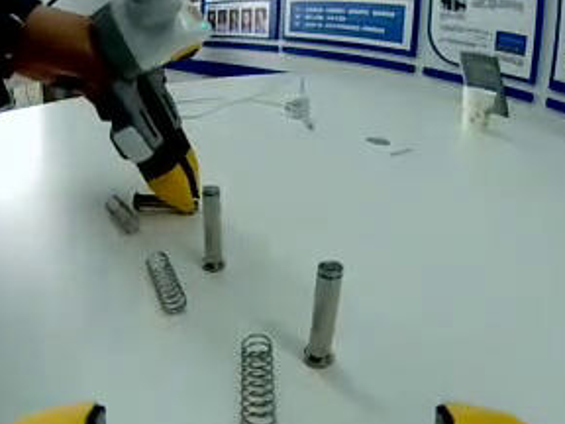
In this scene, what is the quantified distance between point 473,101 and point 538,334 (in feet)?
2.038

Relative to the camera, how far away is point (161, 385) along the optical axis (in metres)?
0.183

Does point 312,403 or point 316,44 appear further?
point 316,44

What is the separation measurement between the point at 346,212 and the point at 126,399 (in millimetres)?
255

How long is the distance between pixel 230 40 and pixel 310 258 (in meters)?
3.523

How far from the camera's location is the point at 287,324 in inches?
9.12

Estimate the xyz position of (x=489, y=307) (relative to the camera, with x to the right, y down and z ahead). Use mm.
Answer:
(141, 64, 251)

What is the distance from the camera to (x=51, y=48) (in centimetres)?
25.3

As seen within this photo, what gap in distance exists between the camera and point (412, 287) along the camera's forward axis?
27.1 centimetres

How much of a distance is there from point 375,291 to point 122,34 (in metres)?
0.248

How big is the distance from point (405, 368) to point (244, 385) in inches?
3.36

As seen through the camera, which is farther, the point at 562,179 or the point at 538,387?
the point at 562,179

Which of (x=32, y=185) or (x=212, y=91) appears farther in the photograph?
(x=212, y=91)

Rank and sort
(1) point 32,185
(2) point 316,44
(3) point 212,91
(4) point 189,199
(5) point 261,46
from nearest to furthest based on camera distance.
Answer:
(4) point 189,199
(1) point 32,185
(3) point 212,91
(2) point 316,44
(5) point 261,46

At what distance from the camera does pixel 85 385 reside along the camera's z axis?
0.176 meters

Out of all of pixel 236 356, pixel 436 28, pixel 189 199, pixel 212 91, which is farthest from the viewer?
pixel 436 28

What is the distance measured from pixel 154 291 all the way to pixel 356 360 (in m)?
0.132

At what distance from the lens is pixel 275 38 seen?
3.023 meters

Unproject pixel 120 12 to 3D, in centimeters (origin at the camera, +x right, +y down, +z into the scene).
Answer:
(-11.4, -14.2, 25.3)

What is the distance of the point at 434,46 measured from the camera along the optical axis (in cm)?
213.0

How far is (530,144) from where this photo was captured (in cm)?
71.5

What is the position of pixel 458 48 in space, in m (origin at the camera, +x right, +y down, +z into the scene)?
(0.979, -0.910, 2.027)

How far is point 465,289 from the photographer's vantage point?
27.0 cm
